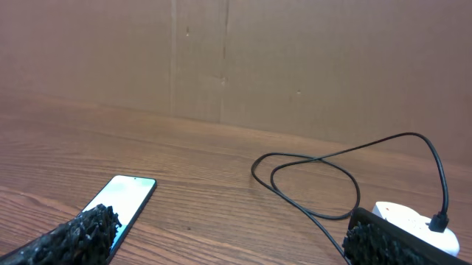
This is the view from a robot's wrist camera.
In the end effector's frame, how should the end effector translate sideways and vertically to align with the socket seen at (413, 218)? 22.4 cm right and 15.2 cm down.
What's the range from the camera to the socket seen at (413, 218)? Approximately 29.7 cm.
